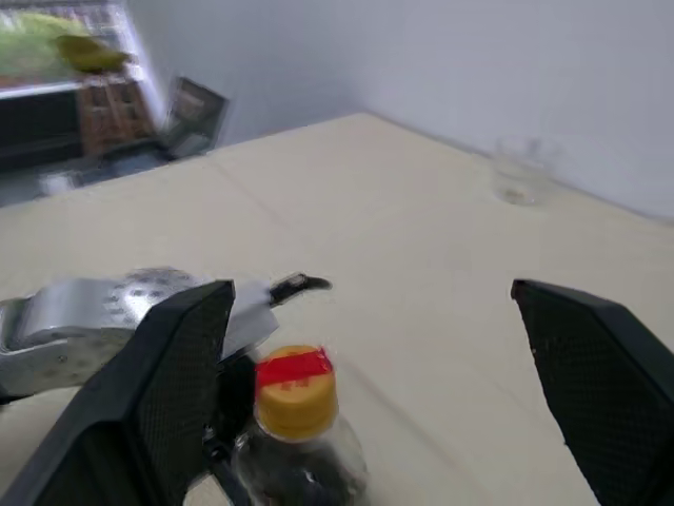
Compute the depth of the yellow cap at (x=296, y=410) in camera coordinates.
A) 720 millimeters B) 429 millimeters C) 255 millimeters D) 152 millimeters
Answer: D)
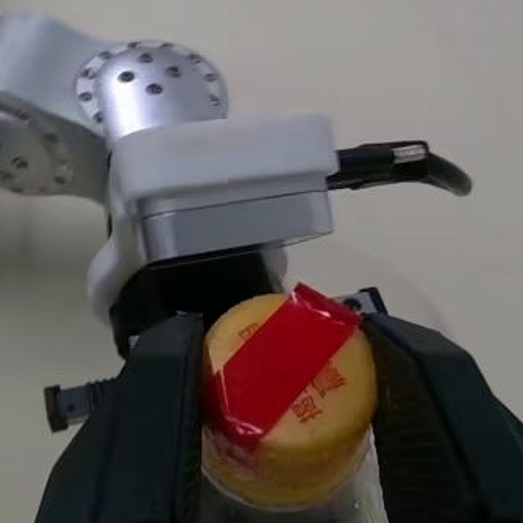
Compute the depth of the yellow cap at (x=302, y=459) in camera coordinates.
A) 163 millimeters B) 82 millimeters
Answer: B)
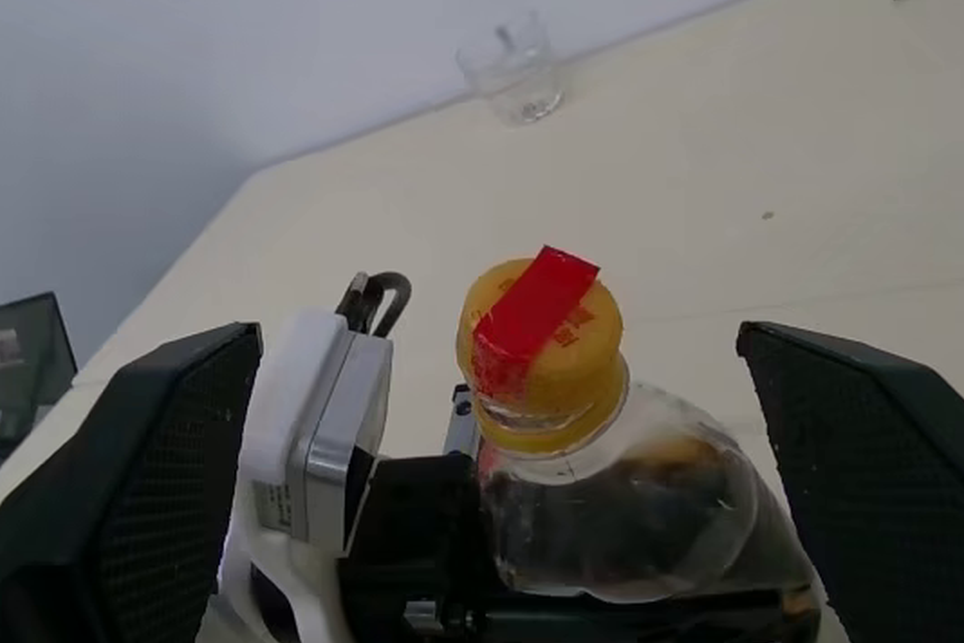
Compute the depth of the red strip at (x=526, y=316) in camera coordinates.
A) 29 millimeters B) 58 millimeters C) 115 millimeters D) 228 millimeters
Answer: C)
